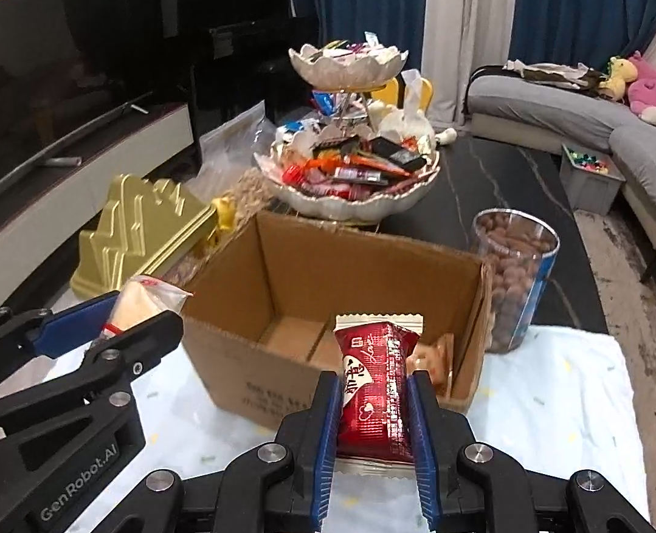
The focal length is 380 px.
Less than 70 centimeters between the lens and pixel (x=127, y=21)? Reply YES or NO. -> NO.
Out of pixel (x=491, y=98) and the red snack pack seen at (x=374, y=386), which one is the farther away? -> Pixel (x=491, y=98).
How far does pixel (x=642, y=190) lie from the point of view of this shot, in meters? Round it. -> 1.04 meters.
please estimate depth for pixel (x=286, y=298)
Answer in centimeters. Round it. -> 43 centimeters.
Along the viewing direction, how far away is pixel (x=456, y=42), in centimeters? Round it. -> 202 centimeters.
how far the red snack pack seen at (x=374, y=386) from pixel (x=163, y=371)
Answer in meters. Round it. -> 0.37 meters.
